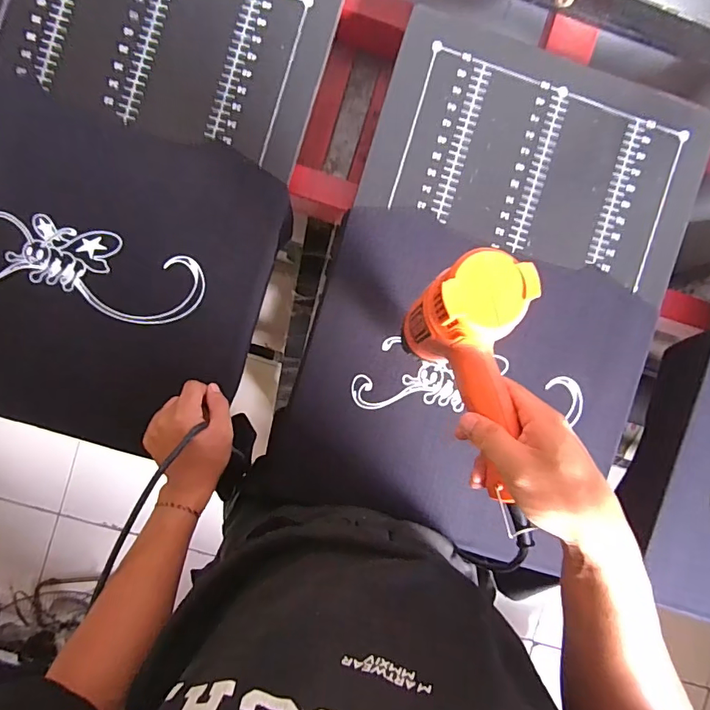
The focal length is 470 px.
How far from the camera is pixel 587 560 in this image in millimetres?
309

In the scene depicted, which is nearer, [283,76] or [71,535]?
[283,76]

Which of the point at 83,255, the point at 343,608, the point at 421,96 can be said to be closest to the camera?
the point at 343,608

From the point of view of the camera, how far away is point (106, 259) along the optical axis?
54.5 centimetres

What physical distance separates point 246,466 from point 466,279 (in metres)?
0.64

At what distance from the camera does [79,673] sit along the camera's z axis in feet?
1.14

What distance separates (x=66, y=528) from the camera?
4.608 ft

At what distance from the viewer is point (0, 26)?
0.56 m

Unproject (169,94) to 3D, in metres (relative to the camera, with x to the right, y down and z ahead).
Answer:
(-0.217, -0.295, 0.567)

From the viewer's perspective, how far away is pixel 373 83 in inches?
28.37

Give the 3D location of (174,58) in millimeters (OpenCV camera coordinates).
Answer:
(-210, -335, 571)

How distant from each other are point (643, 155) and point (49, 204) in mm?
711

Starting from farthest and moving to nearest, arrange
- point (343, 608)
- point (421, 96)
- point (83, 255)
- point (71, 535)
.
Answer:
point (71, 535), point (421, 96), point (83, 255), point (343, 608)

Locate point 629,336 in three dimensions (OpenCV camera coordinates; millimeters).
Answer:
(337, -18, 601)

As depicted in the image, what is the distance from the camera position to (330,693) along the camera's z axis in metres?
0.24

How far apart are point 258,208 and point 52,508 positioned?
137.7cm

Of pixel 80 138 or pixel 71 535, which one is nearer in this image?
pixel 80 138

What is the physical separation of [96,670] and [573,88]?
0.80 meters

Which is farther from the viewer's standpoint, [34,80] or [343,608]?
[34,80]

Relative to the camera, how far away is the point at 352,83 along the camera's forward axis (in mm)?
717

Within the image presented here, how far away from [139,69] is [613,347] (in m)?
0.65

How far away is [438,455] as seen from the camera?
0.56 metres

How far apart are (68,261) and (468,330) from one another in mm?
466
